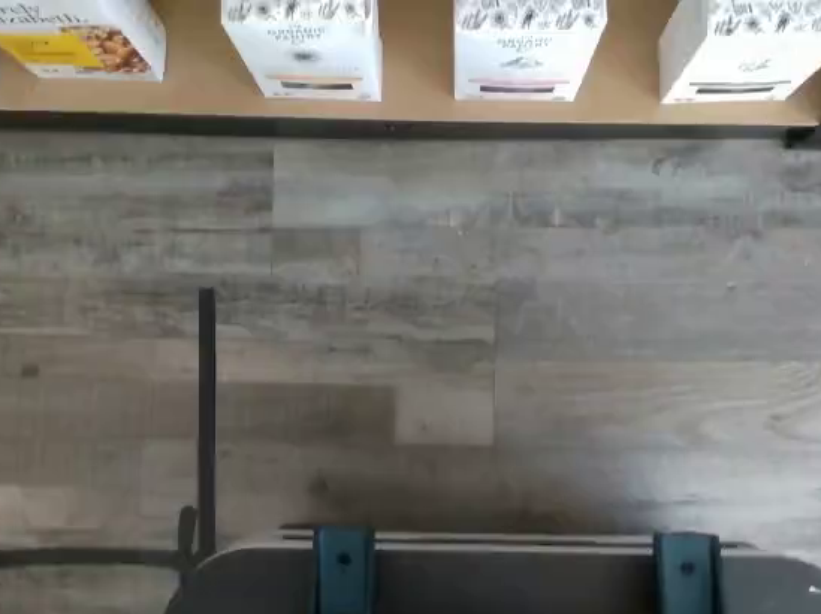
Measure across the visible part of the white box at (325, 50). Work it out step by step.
Actual span ≈ 12.6 cm
Endpoints: (238, 50), (380, 50)
Span in pixels = 380 - 238 = 142 px
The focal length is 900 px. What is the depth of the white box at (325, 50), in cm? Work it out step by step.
Depth = focal length * actual span / span in pixels = 900 * 12.6 / 142 = 79.9 cm
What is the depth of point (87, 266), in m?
1.001
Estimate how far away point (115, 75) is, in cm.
90.9
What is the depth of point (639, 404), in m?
0.956
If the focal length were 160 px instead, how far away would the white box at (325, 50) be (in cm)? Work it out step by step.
Depth = focal length * actual span / span in pixels = 160 * 12.6 / 142 = 14.2 cm
